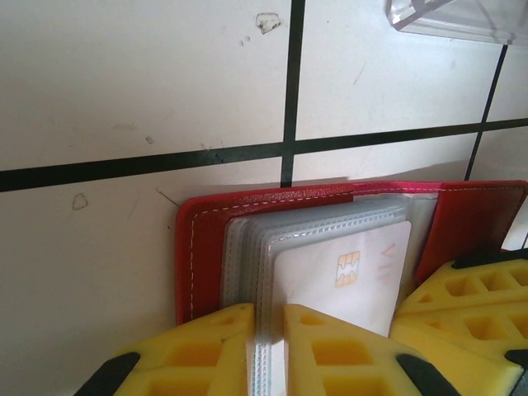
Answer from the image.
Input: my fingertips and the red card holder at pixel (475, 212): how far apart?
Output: Something like 10.2 centimeters.
